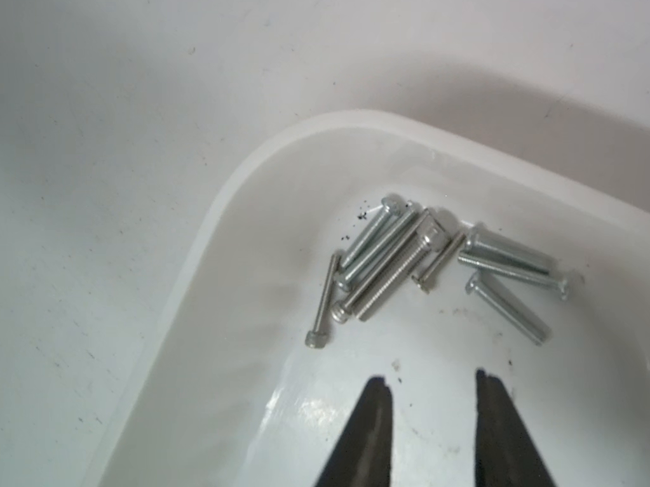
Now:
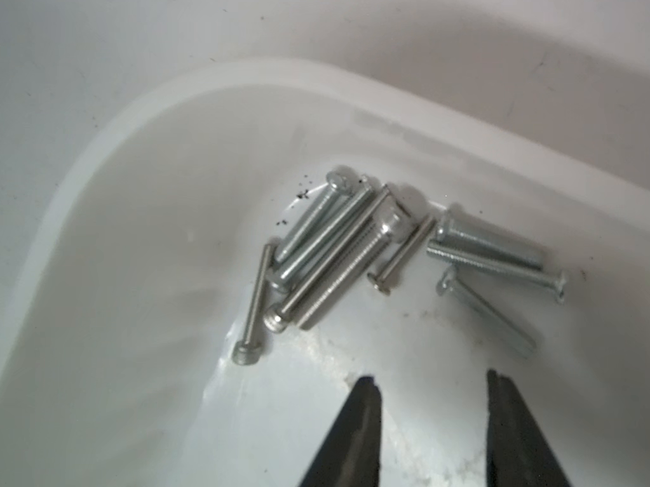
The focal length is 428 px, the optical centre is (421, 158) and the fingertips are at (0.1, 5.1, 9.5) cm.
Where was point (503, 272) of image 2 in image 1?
[517, 276]
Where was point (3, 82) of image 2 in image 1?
[138, 133]
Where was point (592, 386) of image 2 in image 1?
[588, 373]
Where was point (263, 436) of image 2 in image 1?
[325, 407]
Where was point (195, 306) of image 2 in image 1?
[279, 301]
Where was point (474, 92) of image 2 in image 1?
[496, 136]
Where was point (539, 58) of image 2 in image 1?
[545, 111]
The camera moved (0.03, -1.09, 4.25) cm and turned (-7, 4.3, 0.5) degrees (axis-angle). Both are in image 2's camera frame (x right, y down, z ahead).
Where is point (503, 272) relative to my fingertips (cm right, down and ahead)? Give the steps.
In image 1: (517, 276)
Lens distortion: small
Without the rotation = (517, 276) rotated by (7, -4.3, -0.5) degrees = (483, 219)
Parallax in y = 219 − 272 = -53 px
Pixels from centre = 219 − 158 = 61 px
Depth = (focal length × move down − pixels from centre × move ahead) / parallax = (428 × (-1.09) − 61 × 4.25) / (-53) = (-466.52 − 259.25) / (-53) = -725.77 / (-53) = 13.7 cm
Right of the camera ≈ 2.6 cm
Down from the camera ≈ 3.4 cm
Offset = (right, down, depth) − fingertips = (2.6, 3.4, 13.7) − (0.1, 5.1, 9.5) = (2.5, -1.7, 4.2) cm
Would the fingertips close on that exact spot? no
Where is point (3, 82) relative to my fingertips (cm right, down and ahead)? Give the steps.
In image 1: (138, 133)
Lens distortion: small
Without the rotation = (138, 133) rotated by (7, -4.3, -0.5) degrees = (84, 80)
Parallax in x = 84 − 3 = 81 px
Pixels from centre = 84 − 421 = -337 px
Depth = (focal length × move right − pixels from centre × move ahead) / parallax = (428 × 0.03 − (-337) × 4.25) / 81 = (12.84 − (-1432.25)) / 81 = 1445.09 / 81 = 17.8 cm
Right of the camera ≈ -17.4 cm
Down from the camera ≈ -2.9 cm
Offset = (right, down, depth) − fingertips = (-17.4, -2.9, 17.8) − (0.1, 5.1, 9.5) = (-17.5, -8.0, 8.3) cm
Would the fingertips close on that exact spot? no
